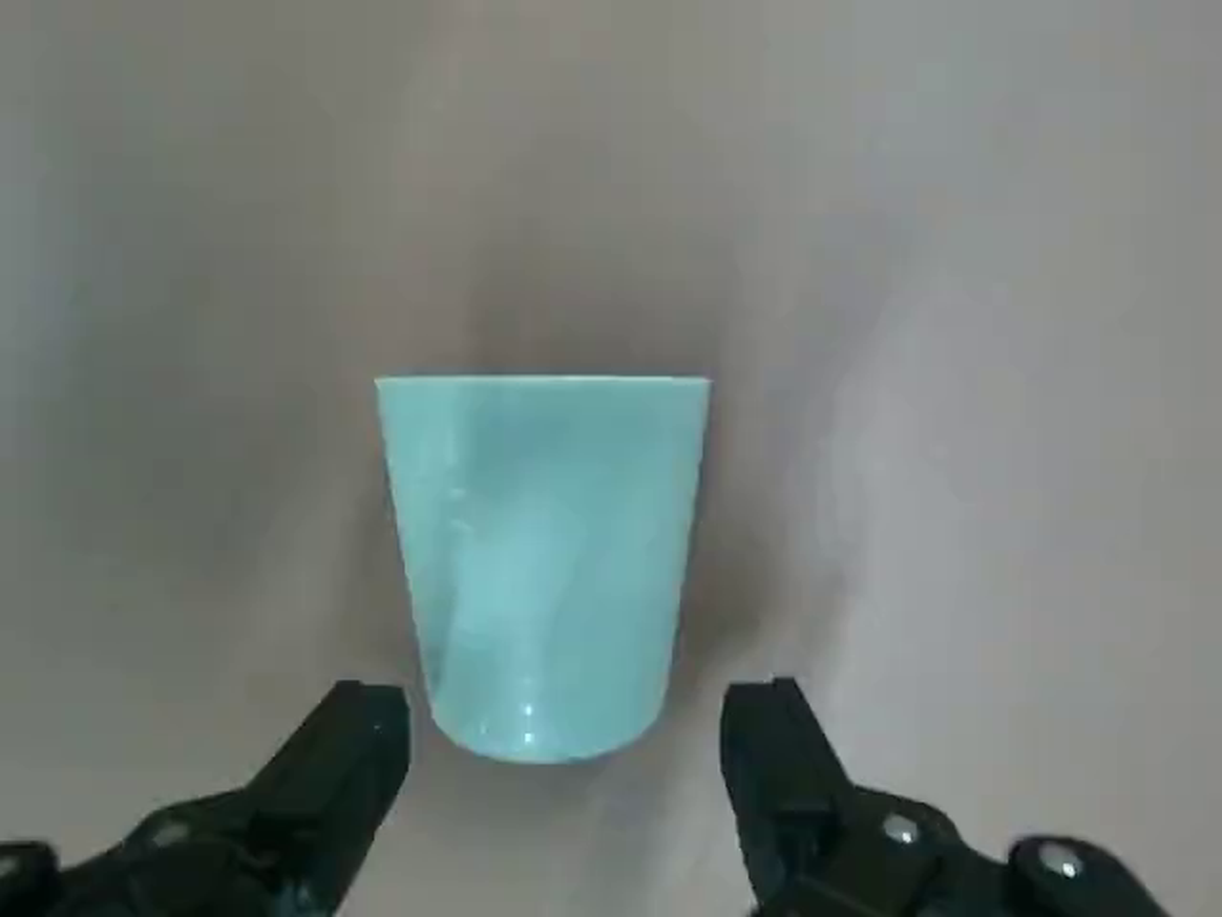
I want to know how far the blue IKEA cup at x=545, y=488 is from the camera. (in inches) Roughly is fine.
Roughly 6 inches from the viewpoint.
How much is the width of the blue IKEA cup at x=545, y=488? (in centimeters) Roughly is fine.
About 6 centimeters across.
